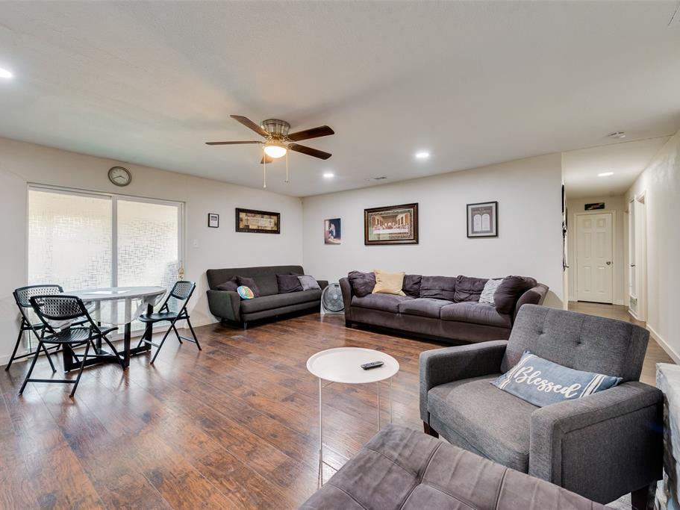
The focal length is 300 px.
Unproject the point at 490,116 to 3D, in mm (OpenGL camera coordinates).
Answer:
(1387, 1276, -2842)

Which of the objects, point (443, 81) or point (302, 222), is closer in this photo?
point (443, 81)

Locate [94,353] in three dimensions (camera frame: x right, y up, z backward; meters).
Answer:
(-2.90, -1.16, -3.51)

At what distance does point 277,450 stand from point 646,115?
413cm

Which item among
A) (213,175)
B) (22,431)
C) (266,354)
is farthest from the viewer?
(213,175)

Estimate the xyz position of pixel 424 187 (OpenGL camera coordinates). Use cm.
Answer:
(142, 114, -517)

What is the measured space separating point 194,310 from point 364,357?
12.6 feet

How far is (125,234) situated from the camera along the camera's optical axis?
13.7 feet

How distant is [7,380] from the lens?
275 centimetres

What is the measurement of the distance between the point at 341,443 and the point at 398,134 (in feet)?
9.36

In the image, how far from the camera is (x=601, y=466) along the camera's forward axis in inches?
45.8

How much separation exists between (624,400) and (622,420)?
73 millimetres

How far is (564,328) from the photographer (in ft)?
5.34

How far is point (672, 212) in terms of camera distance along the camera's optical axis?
334 centimetres

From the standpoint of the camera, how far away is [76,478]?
1.56 m

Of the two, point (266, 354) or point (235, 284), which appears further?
point (235, 284)

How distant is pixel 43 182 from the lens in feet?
11.3

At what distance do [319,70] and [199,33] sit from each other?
75 centimetres

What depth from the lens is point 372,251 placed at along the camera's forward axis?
5.80m

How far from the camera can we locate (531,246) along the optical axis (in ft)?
13.7

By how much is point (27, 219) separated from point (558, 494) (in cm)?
497

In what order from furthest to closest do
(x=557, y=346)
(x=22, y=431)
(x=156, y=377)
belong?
1. (x=156, y=377)
2. (x=22, y=431)
3. (x=557, y=346)

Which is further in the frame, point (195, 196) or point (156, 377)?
point (195, 196)
